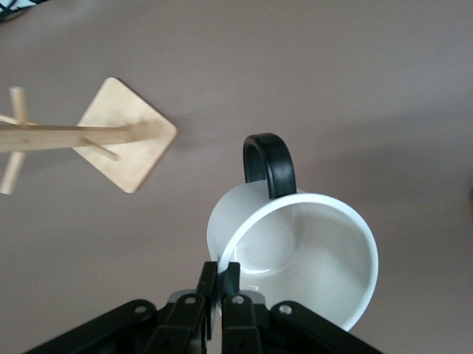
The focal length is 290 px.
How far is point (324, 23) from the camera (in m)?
0.465
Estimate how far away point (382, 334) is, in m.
0.537
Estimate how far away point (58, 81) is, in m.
0.540
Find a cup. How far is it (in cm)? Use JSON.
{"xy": [303, 247], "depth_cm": 21.7}
